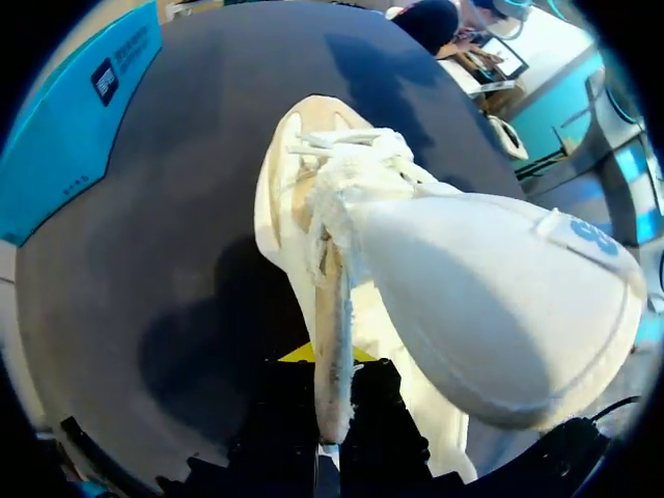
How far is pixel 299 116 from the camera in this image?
11.7 cm

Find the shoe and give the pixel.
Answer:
(312, 176)

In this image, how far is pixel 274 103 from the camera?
193 mm

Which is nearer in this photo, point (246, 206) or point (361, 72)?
point (246, 206)

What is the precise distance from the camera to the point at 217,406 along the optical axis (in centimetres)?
12.6

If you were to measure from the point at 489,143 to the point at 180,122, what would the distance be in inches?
19.00

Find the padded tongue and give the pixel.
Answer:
(487,301)

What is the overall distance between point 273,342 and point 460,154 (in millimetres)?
327

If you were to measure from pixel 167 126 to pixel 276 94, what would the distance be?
0.13 meters

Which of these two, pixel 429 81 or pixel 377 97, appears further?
pixel 429 81

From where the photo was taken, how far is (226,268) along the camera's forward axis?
15.2 centimetres

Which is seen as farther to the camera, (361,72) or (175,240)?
(361,72)

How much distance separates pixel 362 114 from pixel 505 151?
34.5cm

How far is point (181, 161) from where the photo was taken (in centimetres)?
15.7

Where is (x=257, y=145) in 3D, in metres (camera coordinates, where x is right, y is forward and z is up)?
(-0.066, 0.178, 0.101)

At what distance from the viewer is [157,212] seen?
14.4 cm

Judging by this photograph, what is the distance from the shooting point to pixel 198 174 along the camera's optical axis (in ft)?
0.52

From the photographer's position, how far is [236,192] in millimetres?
165

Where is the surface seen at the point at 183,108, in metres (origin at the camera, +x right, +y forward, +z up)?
(-0.167, 0.166, 0.167)
